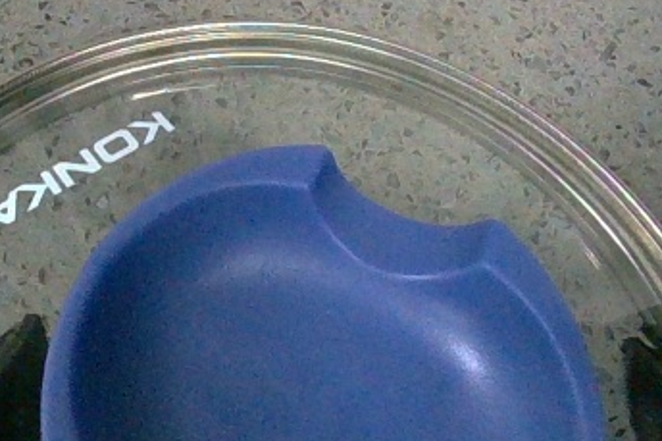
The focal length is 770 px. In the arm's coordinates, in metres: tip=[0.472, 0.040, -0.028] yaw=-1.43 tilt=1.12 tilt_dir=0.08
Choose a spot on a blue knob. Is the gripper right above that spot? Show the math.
Blue knob: at (322, 389)
Where the gripper would land: (327, 347)
Error right in the image ≈ -0.003 m
Error up in the image ≈ -0.010 m
Image right, in the arm's axes = (cos(yaw), sin(yaw)) = (cos(-1.43), sin(-1.43)) = (0.140, -0.990)
Image up, in the arm's axes = (-sin(yaw), cos(yaw)) = (0.990, 0.140)
Move = error right × image right + error up × image up = -0.003 × (0.140, -0.990) + (-0.010) × (0.990, 0.140) = (-0.010, 0.002) m
Target = tip + move = (0.472, 0.040) + (-0.010, 0.002) = (0.462, 0.042) m
Distance to move = √((-0.010)² + 0.002²) = 0.010 m
Lined up (within 0.02 m)? 0.010 < 0.02, so yes
